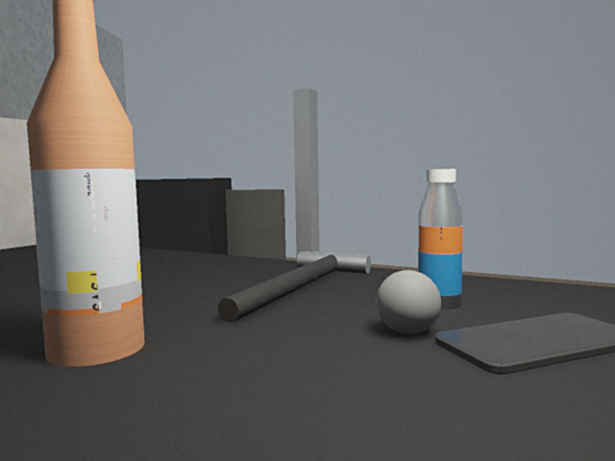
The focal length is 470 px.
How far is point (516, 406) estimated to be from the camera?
285 mm

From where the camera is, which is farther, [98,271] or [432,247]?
[432,247]

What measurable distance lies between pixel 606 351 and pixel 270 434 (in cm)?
27.5

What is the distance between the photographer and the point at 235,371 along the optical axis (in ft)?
1.130

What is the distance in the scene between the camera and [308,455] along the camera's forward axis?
0.238m

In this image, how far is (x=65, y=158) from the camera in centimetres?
34.1

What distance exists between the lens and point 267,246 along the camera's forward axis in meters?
1.980

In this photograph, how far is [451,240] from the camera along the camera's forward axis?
0.484 m

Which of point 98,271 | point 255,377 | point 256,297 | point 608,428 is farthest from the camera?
point 256,297

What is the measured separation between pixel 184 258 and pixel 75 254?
49.3 centimetres

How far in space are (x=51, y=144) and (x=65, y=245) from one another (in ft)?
0.244

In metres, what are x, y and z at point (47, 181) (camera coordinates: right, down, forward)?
(-0.191, -0.036, 0.344)

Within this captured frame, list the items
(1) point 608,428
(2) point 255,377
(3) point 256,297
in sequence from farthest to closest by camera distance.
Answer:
(3) point 256,297 > (2) point 255,377 > (1) point 608,428

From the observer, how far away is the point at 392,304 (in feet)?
1.303

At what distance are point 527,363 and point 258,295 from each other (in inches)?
10.26

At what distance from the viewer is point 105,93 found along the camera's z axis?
0.361 meters

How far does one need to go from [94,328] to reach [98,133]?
0.148 metres

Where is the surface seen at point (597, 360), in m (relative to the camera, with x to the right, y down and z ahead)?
(0.219, 0.098, 0.352)

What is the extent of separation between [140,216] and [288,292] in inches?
70.68

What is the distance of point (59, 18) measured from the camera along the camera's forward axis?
35.2cm

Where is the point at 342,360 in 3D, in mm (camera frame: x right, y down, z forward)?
(27, 101, 361)

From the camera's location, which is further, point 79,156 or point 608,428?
point 79,156
